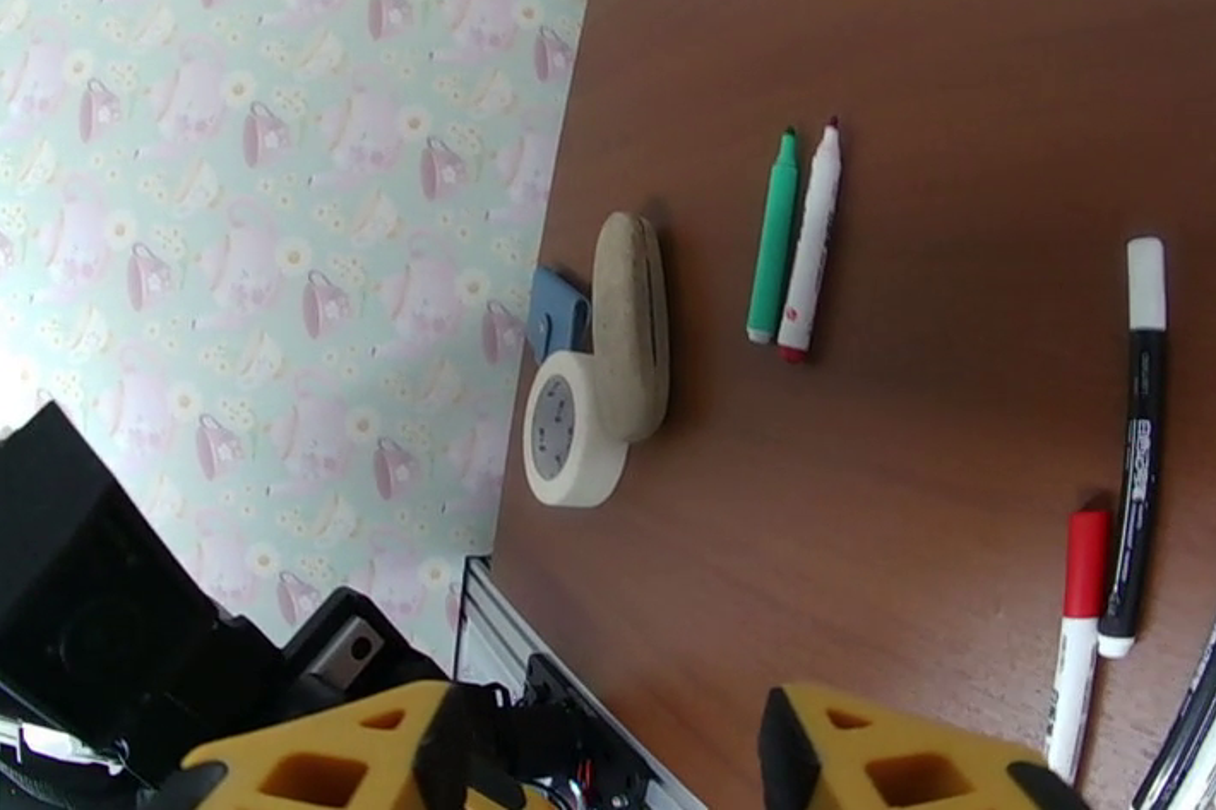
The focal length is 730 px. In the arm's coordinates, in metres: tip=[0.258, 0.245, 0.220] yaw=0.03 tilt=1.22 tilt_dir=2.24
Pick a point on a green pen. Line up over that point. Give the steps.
Green pen: at (773, 235)
Spot straight below the gripper: (1135, 598)
Error right in the picture: about -0.164 m
Error up in the picture: about 0.209 m
Picture right, in the arm's axes = (cos(yaw), sin(yaw)) = (cos(0.03), sin(0.03)) = (1.000, 0.030)
Picture up, in the arm's axes = (-sin(yaw), cos(yaw)) = (-0.030, 1.000)
Move = error right * picture right + error up * picture up = -0.164 * (1.000, 0.030) + 0.209 * (-0.030, 1.000) = (-0.170, 0.204) m
Target = tip + move = (0.258, 0.245) + (-0.170, 0.204) = (0.088, 0.449) m
Length of the move = sqrt((-0.170)^2 + 0.204^2) = 0.266 m
Lined up before the move (within 0.02 m)? 0.266 >= 0.02, so no
